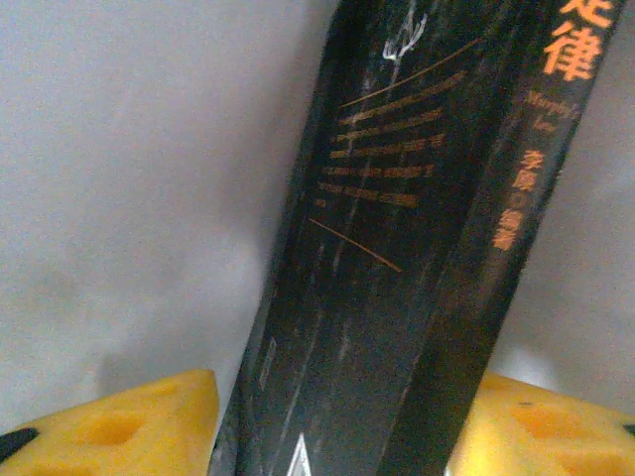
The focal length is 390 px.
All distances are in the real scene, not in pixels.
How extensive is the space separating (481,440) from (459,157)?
46 mm

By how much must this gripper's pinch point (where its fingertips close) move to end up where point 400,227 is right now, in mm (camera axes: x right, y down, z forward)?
(14, -37, -19)

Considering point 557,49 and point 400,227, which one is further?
point 400,227

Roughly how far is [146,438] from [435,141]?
0.227ft

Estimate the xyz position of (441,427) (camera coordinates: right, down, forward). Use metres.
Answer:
(0.020, 0.029, 0.062)

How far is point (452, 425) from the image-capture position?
2.42 inches

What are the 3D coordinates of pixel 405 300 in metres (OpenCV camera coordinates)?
(0.015, 0.010, 0.067)

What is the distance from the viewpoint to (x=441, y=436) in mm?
62

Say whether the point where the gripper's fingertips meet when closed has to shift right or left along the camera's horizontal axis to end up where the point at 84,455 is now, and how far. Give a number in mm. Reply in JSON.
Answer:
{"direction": "left", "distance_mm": 36}

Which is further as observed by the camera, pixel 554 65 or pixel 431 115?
pixel 431 115

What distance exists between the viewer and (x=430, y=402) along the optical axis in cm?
6.1

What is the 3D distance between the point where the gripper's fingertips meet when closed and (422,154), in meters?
0.057

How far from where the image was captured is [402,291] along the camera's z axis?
2.71 inches

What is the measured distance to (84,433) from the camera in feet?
0.211

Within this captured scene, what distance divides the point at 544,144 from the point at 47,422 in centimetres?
8.9

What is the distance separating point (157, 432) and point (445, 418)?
1.82 inches

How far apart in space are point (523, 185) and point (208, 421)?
74 millimetres

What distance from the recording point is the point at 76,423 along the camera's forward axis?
0.215ft

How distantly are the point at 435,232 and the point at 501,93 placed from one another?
0.88 inches

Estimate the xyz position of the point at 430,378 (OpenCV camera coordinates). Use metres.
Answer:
(0.017, 0.021, 0.060)

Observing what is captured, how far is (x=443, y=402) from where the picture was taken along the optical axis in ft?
0.200

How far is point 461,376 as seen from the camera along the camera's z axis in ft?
0.198

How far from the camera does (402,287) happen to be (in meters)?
0.069
